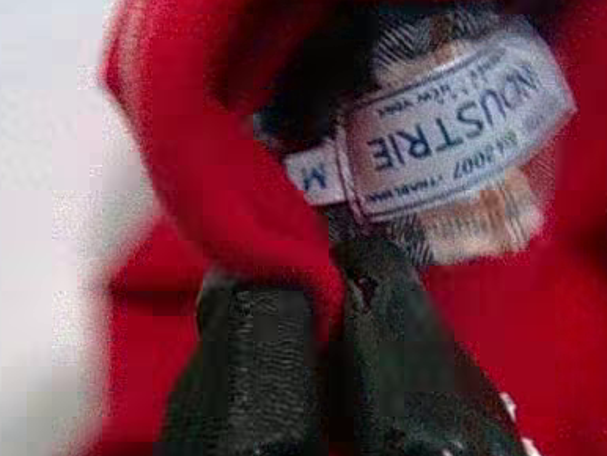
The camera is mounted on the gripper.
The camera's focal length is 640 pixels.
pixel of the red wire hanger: not in this picture
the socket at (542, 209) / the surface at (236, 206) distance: no socket in view
